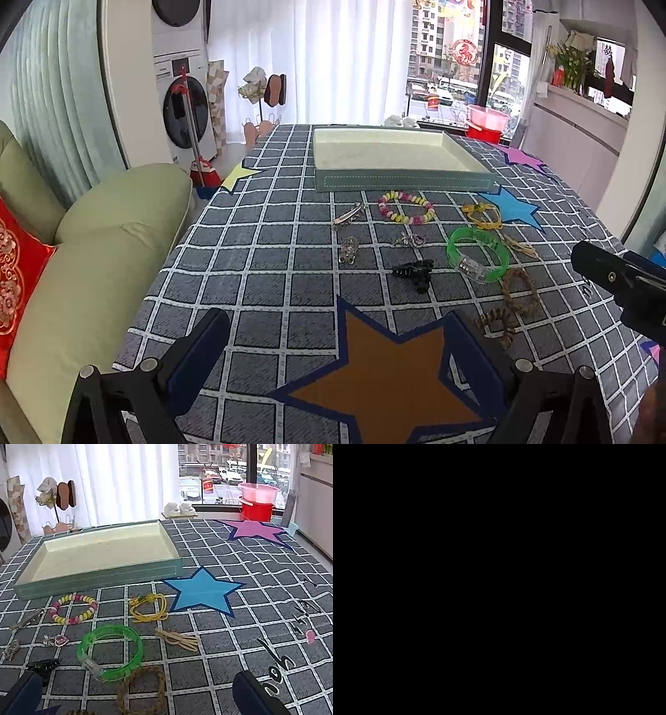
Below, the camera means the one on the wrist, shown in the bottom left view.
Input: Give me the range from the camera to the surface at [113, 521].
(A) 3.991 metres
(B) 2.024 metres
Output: (B) 2.024 metres
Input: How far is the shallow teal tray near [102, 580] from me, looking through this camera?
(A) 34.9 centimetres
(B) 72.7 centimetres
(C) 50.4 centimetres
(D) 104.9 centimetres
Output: (A) 34.9 centimetres
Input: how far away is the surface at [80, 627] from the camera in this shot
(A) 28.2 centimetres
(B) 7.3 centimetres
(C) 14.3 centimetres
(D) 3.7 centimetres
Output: (A) 28.2 centimetres
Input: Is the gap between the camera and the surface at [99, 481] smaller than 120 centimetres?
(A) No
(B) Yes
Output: (A) No
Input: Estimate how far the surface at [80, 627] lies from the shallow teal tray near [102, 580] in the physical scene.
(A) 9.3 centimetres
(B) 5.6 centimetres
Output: (A) 9.3 centimetres
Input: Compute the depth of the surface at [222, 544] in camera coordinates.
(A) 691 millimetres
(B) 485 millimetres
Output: (B) 485 millimetres
